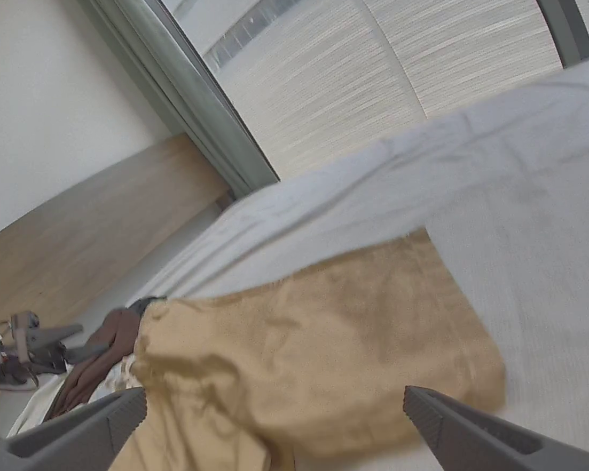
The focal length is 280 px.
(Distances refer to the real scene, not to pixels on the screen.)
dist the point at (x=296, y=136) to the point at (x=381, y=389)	122.0 cm
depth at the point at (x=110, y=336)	46.9 cm
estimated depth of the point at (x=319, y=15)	93.5 cm
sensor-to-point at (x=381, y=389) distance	16.2 cm
